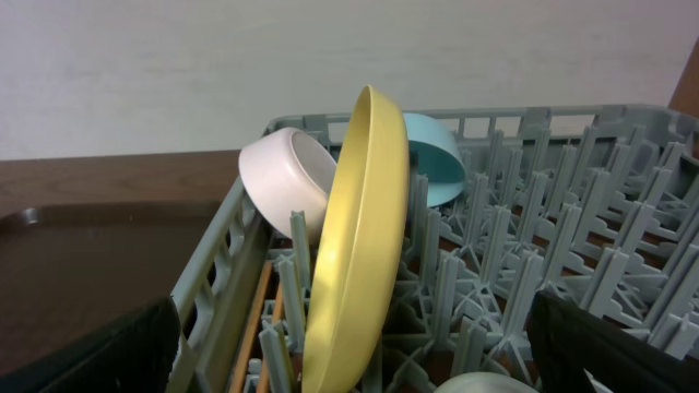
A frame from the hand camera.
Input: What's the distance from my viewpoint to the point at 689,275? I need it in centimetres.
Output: Around 22.8 centimetres.
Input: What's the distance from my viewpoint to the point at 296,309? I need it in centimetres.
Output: Around 24.7 centimetres.
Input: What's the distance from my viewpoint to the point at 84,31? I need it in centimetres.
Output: Around 51.9 centimetres.
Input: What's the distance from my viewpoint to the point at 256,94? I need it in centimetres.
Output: Around 57.0 centimetres.
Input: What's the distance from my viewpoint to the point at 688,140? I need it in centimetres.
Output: Around 39.6 centimetres.
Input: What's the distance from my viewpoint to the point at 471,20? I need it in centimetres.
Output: Around 52.5 centimetres.
